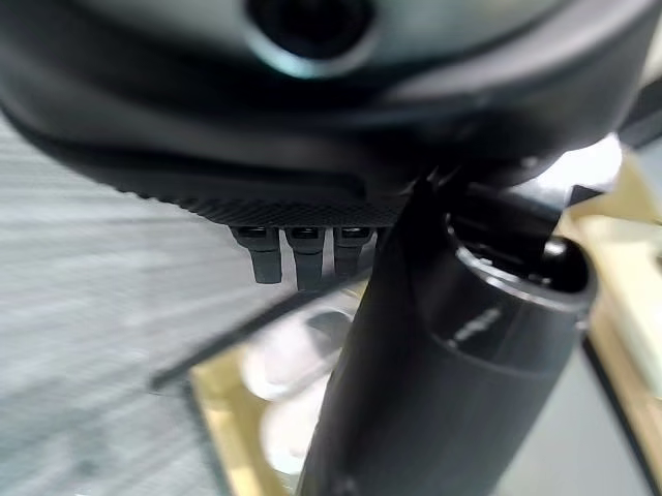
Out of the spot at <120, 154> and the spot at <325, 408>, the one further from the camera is the spot at <325, 408>.
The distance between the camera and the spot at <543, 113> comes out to 5.1 cm.
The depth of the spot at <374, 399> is 7.4 cm.
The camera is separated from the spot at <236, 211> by 8.4 cm.
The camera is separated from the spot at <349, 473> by 7.8 cm.
